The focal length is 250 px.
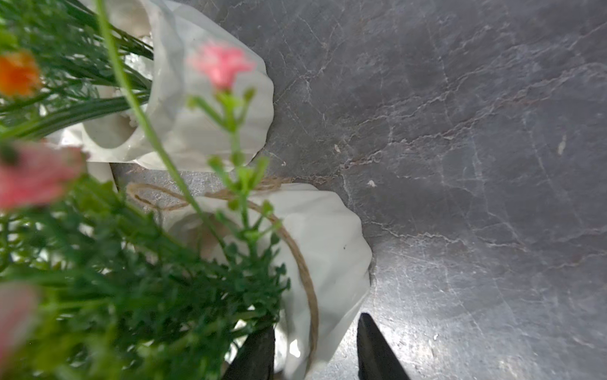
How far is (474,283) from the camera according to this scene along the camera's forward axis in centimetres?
12.1

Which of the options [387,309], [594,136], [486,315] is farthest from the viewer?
[387,309]

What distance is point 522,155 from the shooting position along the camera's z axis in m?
0.111

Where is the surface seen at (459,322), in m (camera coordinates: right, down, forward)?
(0.082, 0.064, 0.125)

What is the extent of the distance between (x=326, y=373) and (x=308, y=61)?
192 mm

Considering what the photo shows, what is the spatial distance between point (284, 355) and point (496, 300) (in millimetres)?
105

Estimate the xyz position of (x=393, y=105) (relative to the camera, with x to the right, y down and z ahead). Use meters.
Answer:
(0.051, -0.045, 0.139)

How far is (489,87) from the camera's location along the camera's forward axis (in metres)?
0.116

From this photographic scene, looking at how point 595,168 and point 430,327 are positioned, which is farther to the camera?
point 430,327

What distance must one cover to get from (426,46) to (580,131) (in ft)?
0.255

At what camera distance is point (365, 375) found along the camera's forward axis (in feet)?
0.268

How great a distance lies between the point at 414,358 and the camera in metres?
0.137

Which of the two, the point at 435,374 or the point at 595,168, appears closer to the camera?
the point at 595,168

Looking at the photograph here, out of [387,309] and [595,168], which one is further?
[387,309]

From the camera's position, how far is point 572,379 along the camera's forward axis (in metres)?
0.104

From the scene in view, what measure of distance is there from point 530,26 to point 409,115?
61 mm

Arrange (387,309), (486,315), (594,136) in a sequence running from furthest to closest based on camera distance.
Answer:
1. (387,309)
2. (486,315)
3. (594,136)

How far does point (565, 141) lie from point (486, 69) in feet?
0.150

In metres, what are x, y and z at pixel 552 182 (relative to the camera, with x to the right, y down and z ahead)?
(0.112, -0.003, 0.106)

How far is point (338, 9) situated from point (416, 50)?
0.182 feet

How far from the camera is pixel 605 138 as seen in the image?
9.7 cm

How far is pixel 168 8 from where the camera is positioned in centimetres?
12.4

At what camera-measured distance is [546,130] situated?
10.6 centimetres
